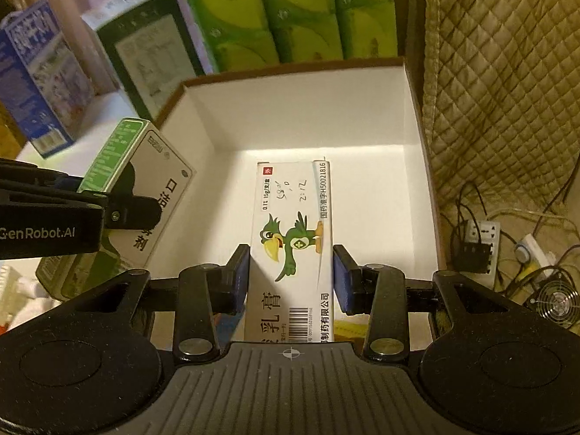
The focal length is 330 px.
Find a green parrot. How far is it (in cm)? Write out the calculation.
Location: (297, 239)
Endpoints: (265, 250), (321, 231)
Apparent span = sqrt((321 - 265)^2 + (250 - 231)^2) = 59 px
True span: about 2.6 cm
Depth = focal length * true span / apparent span = 330 * 2.6 / 59 = 14.5 cm
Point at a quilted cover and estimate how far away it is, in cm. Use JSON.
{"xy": [521, 36], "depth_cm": 39.0}
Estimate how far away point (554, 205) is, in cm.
57.7
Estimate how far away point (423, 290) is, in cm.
8.6
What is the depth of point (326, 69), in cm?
31.8
